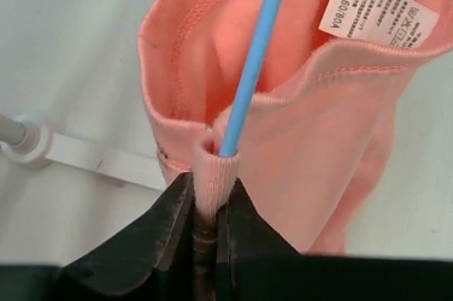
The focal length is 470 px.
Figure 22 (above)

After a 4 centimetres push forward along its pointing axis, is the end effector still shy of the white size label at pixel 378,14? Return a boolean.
True
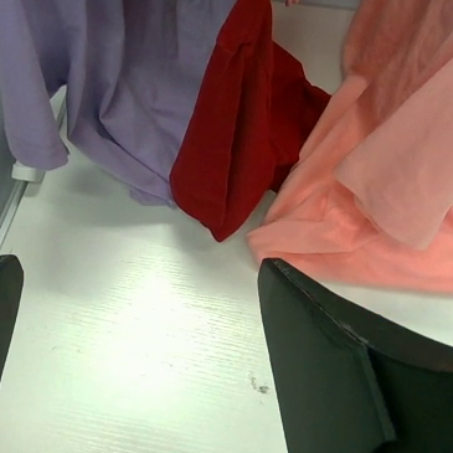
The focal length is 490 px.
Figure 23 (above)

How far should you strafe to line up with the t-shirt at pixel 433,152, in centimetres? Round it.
Right: 20 centimetres.
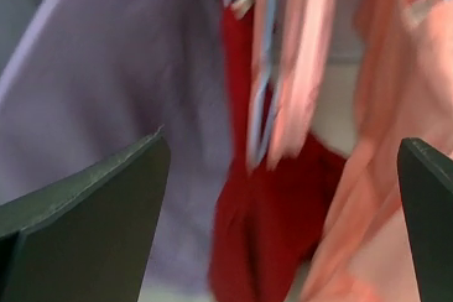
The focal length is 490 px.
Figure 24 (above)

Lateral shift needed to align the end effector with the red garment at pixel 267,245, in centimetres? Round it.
Left: 2 centimetres.
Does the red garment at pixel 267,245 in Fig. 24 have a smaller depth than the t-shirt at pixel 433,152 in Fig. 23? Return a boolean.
False
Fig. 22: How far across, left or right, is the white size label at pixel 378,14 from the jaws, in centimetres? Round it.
Right: 7 centimetres.
